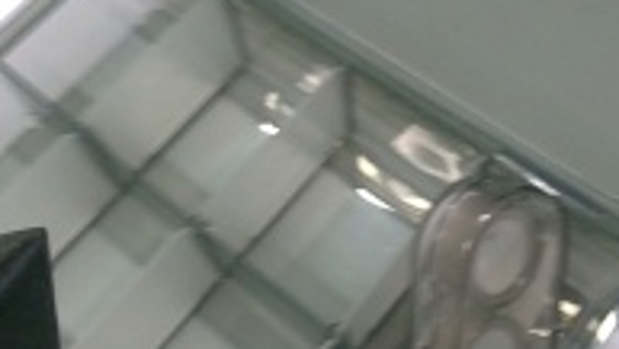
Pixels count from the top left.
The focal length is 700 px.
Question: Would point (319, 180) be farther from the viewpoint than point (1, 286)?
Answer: yes

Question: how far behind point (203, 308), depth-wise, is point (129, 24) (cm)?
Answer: 5

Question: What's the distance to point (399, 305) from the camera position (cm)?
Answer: 21

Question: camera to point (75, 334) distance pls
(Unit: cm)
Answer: 22

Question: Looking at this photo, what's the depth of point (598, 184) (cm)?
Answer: 21

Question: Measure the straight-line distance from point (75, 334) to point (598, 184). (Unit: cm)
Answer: 17

